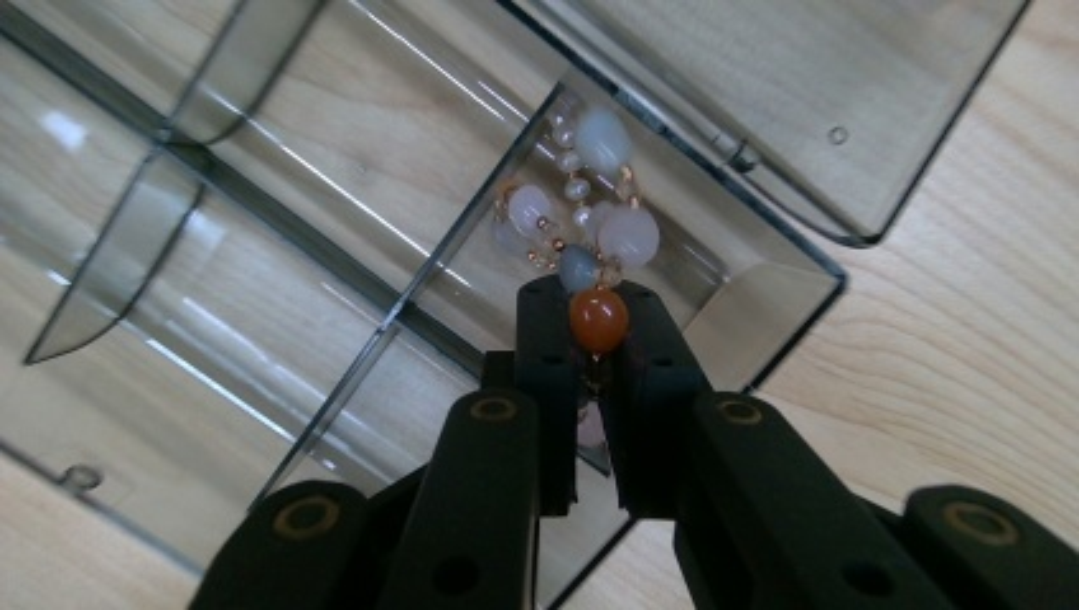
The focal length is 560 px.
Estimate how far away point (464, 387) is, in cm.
14.7
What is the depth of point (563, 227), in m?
0.120
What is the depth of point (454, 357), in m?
0.146
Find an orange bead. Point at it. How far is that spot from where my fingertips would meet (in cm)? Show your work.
Where the fingertips would meet: at (582, 336), depth ≈ 11.2 cm
Orange bead: at (596, 306), depth ≈ 9.2 cm
Forward = object depth - fingertip depth = 9.2 - 11.2 = -2.0 cm
Right of the fingertips ≈ 0.1 cm
Down from the fingertips ≈ -0.6 cm
Total distance = √(forward² + right² + down²) = √((-2.0)² + 0.1² + (-0.6)²) = 2.1 cm
